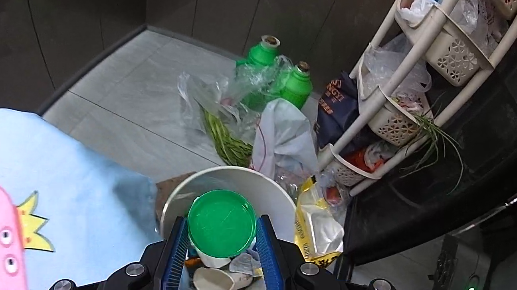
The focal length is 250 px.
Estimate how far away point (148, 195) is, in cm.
25.9
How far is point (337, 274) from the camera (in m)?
0.758
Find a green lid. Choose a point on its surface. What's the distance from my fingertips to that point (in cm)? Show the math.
Where the fingertips would meet: at (222, 229), depth ≈ 13.1 cm
Green lid: at (221, 220), depth ≈ 12.1 cm
Forward = object depth - fingertip depth = 12.1 - 13.1 = -1.0 cm
Right of the fingertips ≈ -0.1 cm
Down from the fingertips ≈ -0.7 cm
Distance = √(forward² + right² + down²) = √((-1.0)² + (-0.1)² + (-0.7)²) = 1.2 cm
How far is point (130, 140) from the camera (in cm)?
89.7
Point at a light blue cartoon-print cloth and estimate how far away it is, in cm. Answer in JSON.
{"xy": [14, 208], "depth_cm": 17.4}
